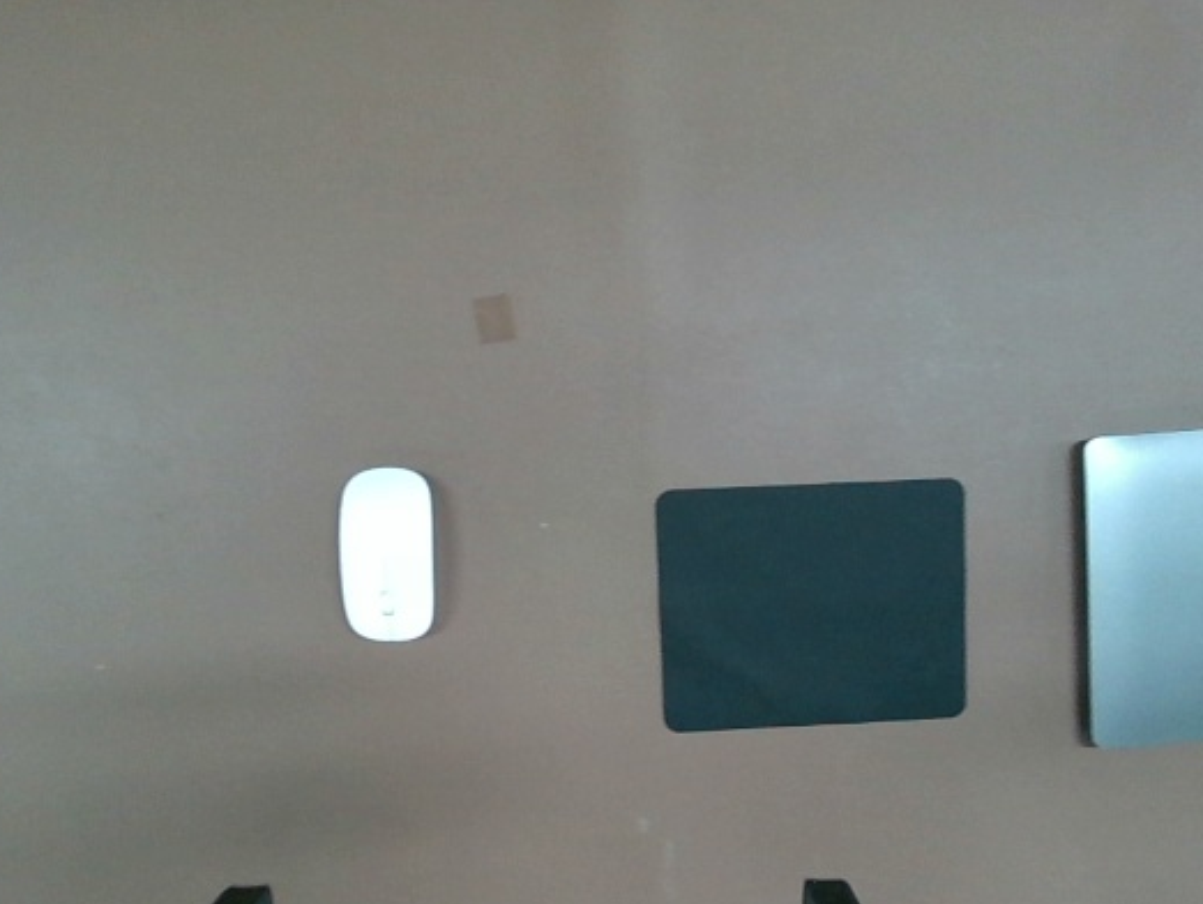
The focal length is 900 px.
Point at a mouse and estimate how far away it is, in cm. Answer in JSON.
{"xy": [386, 499], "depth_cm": 57.9}
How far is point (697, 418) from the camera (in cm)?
58.7
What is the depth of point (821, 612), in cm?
60.1
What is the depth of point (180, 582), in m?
0.586
